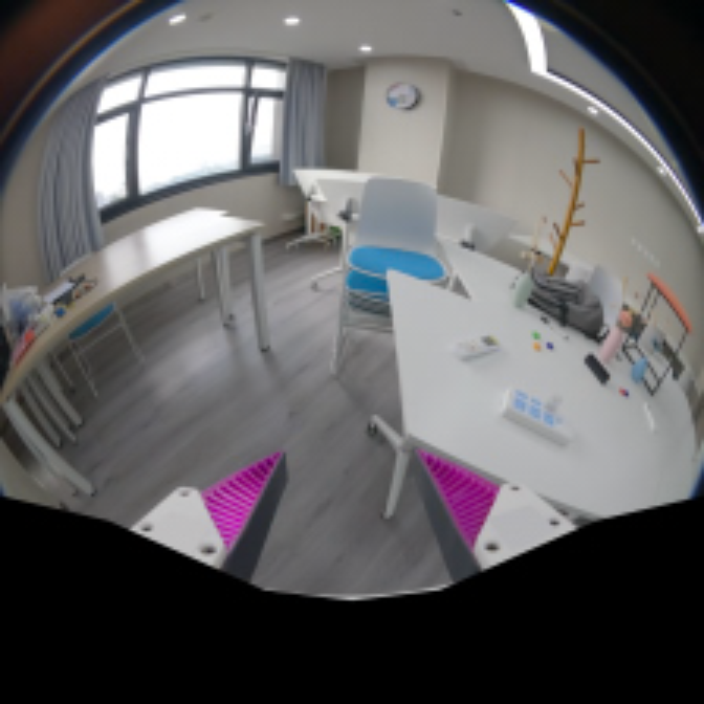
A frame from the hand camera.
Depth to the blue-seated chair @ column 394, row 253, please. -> It's 54.0 inches away.
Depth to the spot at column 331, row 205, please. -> It's 81.9 inches away.
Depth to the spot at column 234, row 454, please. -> It's 50.0 inches away.
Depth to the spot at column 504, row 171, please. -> It's 83.6 inches away.
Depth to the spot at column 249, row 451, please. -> It's 51.1 inches away.
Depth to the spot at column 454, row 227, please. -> It's 70.1 inches away.
